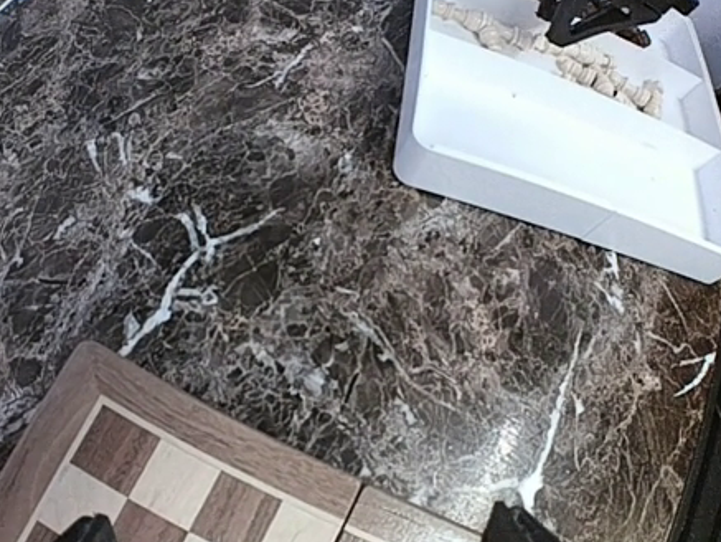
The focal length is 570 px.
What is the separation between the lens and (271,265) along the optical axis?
297 mm

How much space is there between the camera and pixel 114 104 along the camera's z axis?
31.0cm

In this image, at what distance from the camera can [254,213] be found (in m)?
0.306

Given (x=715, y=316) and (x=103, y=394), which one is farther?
(x=715, y=316)

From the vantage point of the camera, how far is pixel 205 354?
271 mm

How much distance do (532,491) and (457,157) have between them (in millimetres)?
186

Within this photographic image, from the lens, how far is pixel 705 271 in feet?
1.184

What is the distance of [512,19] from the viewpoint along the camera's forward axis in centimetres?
41.1

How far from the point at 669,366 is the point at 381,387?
203mm

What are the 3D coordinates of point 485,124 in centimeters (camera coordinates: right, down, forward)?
(8.5, -9.6, 36.6)

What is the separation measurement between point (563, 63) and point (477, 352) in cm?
25.0

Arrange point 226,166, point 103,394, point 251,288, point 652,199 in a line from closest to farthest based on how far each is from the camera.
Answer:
1. point 103,394
2. point 251,288
3. point 226,166
4. point 652,199

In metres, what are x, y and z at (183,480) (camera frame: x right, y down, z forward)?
(-0.073, 0.090, 0.223)

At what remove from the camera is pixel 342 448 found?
10.67 inches

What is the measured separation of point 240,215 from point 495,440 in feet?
0.607

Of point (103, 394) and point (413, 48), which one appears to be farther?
point (413, 48)

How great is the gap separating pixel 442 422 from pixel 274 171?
0.550 feet

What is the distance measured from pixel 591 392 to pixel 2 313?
33.2 cm

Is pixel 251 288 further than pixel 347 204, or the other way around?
pixel 347 204

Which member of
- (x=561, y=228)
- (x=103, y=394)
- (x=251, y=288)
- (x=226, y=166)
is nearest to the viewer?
(x=103, y=394)

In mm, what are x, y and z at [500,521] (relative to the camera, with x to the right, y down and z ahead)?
(26, 45, 94)

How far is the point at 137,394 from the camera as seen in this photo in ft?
0.760

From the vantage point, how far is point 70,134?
29.5 cm
